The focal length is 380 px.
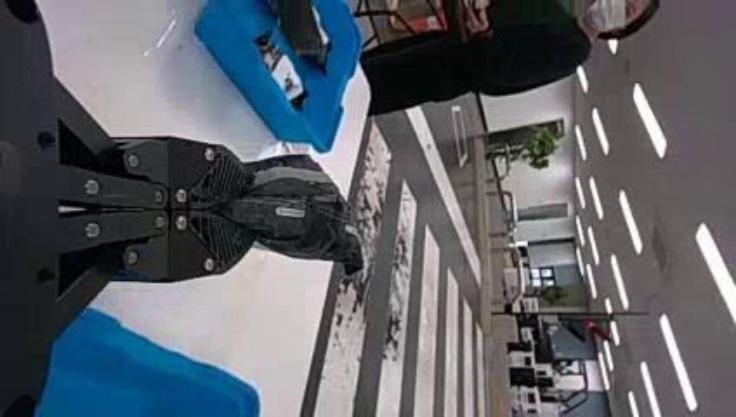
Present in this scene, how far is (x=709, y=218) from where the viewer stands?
3941mm

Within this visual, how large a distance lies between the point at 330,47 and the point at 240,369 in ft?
1.788

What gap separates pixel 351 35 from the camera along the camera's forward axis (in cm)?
70.8

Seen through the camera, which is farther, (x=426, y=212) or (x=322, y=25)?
(x=426, y=212)

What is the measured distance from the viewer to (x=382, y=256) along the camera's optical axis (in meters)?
2.849

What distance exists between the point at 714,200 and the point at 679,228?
0.907 m

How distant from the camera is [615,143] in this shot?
6324 mm

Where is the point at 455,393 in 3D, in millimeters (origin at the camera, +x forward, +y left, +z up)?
(4195, -914, -2090)

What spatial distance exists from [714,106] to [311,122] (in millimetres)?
4631

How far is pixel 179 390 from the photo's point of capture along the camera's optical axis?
0.311 meters

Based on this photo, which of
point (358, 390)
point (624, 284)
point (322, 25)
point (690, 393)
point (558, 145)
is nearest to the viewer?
point (322, 25)

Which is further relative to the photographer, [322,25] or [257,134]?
[322,25]

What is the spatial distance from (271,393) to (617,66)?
7.045m

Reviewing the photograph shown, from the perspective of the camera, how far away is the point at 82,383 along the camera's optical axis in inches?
11.10

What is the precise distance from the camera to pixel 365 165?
277.7cm

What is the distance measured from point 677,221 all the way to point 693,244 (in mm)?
369

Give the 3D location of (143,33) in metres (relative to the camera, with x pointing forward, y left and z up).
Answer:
(0.375, 0.232, 0.174)

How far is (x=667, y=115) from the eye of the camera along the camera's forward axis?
450.1 cm

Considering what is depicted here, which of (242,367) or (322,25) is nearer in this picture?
(242,367)

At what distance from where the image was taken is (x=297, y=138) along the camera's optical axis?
0.522m

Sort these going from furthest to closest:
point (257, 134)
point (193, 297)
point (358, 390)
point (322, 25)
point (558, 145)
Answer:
point (558, 145) > point (358, 390) > point (322, 25) > point (257, 134) > point (193, 297)

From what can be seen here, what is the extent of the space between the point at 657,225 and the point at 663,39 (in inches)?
95.74

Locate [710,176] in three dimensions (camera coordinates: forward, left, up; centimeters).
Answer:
(381.8, -344.0, 31.0)
